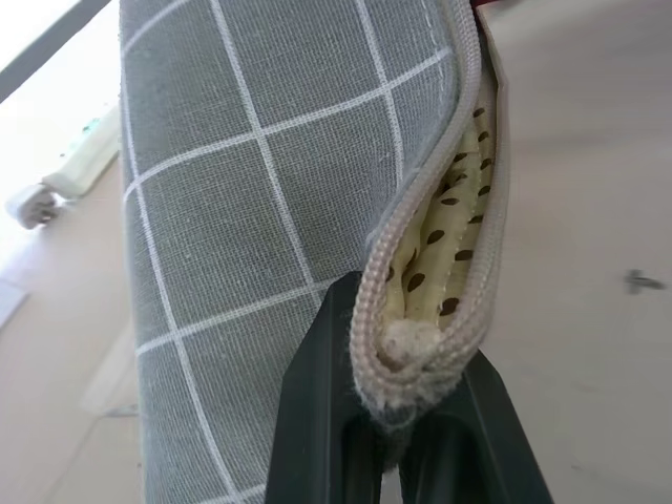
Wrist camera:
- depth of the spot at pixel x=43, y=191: 43 cm
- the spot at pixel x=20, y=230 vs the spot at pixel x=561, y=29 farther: the spot at pixel x=20, y=230
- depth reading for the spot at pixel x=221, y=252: 10 cm
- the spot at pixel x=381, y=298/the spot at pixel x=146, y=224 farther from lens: the spot at pixel x=146, y=224
